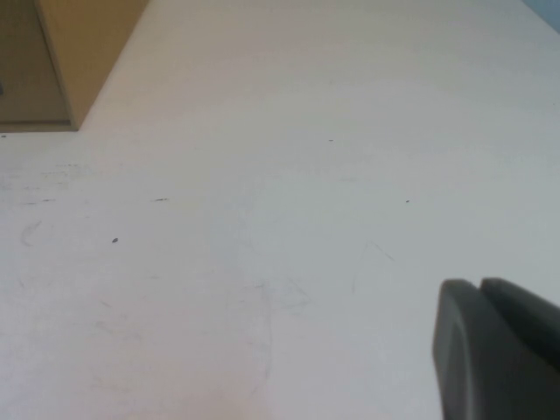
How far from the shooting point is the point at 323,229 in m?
0.342

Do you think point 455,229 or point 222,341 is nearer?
point 222,341

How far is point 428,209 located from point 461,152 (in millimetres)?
78

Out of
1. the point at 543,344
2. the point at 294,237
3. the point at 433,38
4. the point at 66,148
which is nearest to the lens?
the point at 543,344

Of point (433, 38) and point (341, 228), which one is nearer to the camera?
point (341, 228)

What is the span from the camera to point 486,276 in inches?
12.05

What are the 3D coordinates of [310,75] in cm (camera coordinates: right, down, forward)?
(3.6, -13.8, 51.9)

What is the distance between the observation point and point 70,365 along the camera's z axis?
269mm

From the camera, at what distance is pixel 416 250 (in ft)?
1.062

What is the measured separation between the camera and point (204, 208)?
36.4cm

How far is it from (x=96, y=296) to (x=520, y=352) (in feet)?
0.895

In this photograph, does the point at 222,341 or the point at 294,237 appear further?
the point at 294,237

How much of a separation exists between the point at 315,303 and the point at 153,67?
35.4 centimetres

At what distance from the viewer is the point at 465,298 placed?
0.319 ft

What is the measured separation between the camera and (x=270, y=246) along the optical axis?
33.2cm

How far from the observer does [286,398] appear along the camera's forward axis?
250 millimetres

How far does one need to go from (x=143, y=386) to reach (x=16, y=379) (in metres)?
0.065

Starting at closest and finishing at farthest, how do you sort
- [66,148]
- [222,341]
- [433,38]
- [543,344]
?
[543,344]
[222,341]
[66,148]
[433,38]

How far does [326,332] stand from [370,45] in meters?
0.390

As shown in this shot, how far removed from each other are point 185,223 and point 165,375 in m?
0.117

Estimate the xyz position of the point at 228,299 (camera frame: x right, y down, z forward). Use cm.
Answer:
(-2.5, 4.7, 29.9)

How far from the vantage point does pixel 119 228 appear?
1.149 ft

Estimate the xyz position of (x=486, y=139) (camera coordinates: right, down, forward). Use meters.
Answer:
(0.168, -0.060, 0.418)
